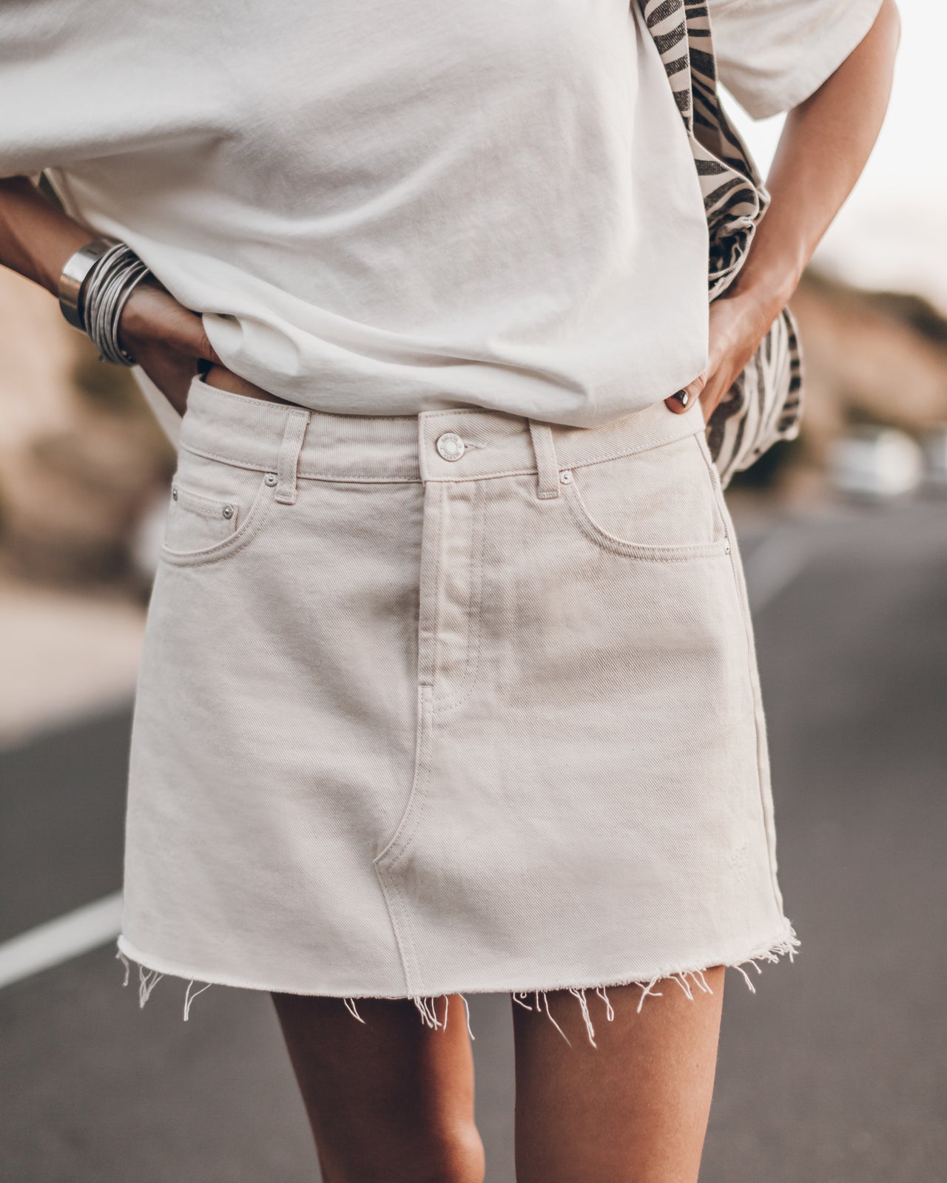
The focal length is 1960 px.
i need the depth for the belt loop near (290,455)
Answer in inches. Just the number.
45.9
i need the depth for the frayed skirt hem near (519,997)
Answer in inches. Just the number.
47.5
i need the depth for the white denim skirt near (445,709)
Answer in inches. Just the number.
45.8
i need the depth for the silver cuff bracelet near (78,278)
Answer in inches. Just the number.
50.6
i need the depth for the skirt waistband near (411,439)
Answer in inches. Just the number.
45.4
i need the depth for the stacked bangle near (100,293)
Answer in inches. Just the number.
50.3
